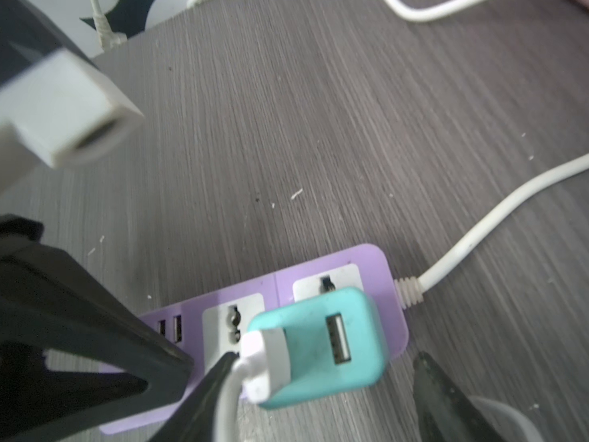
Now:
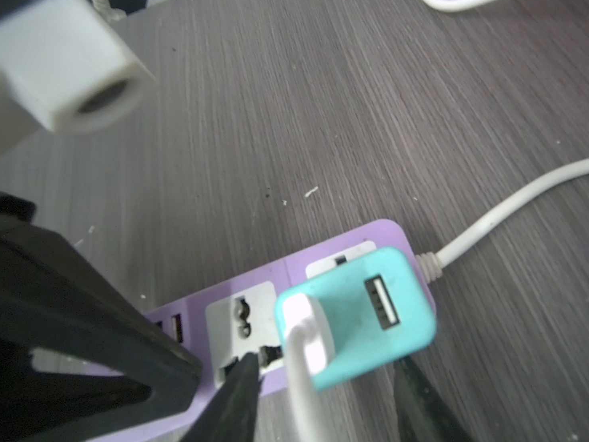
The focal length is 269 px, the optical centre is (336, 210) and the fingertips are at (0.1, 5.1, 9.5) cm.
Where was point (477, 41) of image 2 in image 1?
[449, 43]
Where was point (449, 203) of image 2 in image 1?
[421, 197]
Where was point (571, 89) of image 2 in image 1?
[536, 84]
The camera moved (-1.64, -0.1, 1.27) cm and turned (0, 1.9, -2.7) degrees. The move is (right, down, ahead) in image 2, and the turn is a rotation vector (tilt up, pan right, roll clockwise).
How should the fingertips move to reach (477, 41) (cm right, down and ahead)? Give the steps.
Match in image 1: (449, 43)
Lens distortion: small
Corrected for the turn = (449, 43) rotated by (0, -1.9, 2.7) degrees = (446, 51)
Disparity in x = 446 - 477 = -31 px
Pixels from centre = 446 - 336 = 110 px
Depth = (focal length * move right - pixels from centre * move ahead) / disparity = (269 * (-1.64) - 110 * 1.27) / (-31) = (-441.16 - 139.7) / (-31) = -580.86 / (-31) = 18.7 cm
Right of the camera ~ 9.9 cm
Down from the camera ~ -11.0 cm
Offset = (right, down, depth) - fingertips = (9.9, -11.0, 18.7) - (0.1, 5.1, 9.5) = (9.8, -16.1, 9.2) cm
If I closed now, would that point be between the fingertips? no
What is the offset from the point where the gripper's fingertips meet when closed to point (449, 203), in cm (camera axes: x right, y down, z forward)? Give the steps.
Match in image 1: (421, 197)
Lens distortion: small
Corrected for the turn = (421, 197) rotated by (0, -1.9, 2.7) degrees = (412, 201)
Disparity in x = 412 - 449 = -37 px
Pixels from centre = 412 - 336 = 76 px
Depth = (focal length * move right - pixels from centre * move ahead) / disparity = (269 * (-1.64) - 76 * 1.27) / (-37) = (-441.16 - 96.52) / (-37) = -537.68 / (-37) = 14.5 cm
Right of the camera = (x - centre x) * depth / focal length = (449 - 336) * 14.5 / 269 = 6.1 cm
Down from the camera = (y - centre y) * depth / focal length = (203 - 210) * 14.5 / 269 = -0.4 cm
Offset = (right, down, depth) - fingertips = (6.1, -0.4, 14.5) - (0.1, 5.1, 9.5) = (6.0, -5.5, 5.0) cm
If I closed now, would that point be between the fingertips? no
